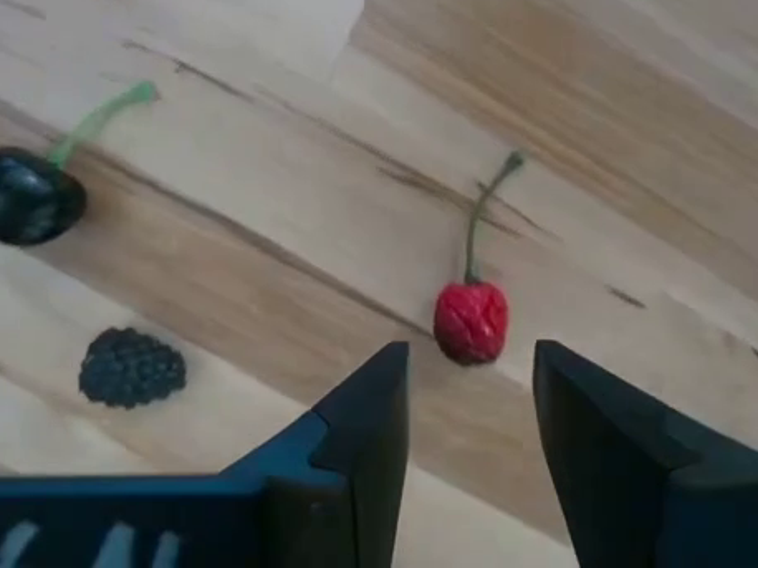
Trading the positions of the dark cherry at column 25, row 196 and the red cherry at column 470, row 322, which of them, the red cherry at column 470, row 322 or the dark cherry at column 25, row 196, moves to the left?
Answer:
the red cherry
Would pulling the blackberry at column 129, row 366 toward the red cherry at column 470, row 322 mean dragging it to the left in the image?
Answer:
no
Trimming one side off the image so that the blackberry at column 129, row 366 is cut out, which side goes, the left or right?
Answer:
left
Treating the picture as a map oriented with north at the top, which is further south: the dark cherry at column 25, row 196 or the blackberry at column 129, row 366?
Answer:
the blackberry
